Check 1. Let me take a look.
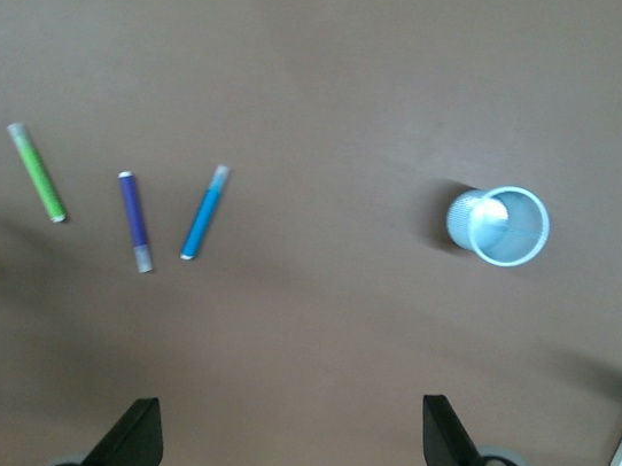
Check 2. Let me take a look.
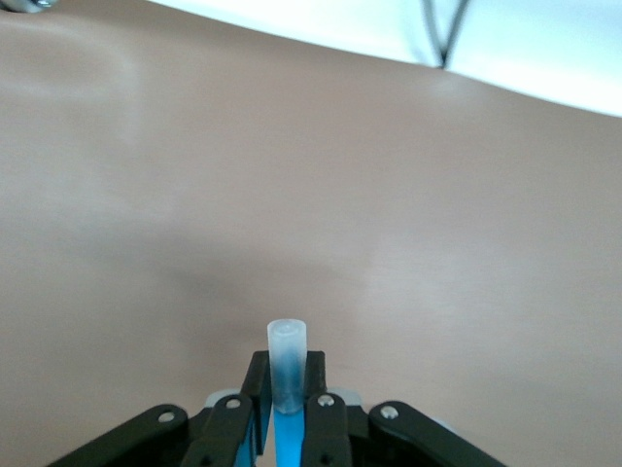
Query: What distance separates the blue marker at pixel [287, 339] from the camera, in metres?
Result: 0.142 m from the camera.
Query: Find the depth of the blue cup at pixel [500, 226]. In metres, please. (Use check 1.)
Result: It's about 0.576 m away.
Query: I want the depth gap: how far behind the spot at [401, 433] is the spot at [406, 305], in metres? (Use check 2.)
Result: I'd say 0.267 m.
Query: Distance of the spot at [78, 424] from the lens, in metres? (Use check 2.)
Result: Maybe 0.365 m.
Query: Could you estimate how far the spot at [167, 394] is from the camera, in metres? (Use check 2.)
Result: That's 0.365 m.
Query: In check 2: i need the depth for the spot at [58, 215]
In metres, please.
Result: It's roughly 0.391 m from the lens.
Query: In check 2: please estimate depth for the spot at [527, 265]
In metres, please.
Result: Looks like 0.366 m.
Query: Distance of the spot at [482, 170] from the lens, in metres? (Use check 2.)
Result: I'd say 0.377 m.
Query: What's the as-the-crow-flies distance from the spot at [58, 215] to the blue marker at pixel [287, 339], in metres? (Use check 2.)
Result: 0.362 m or so.
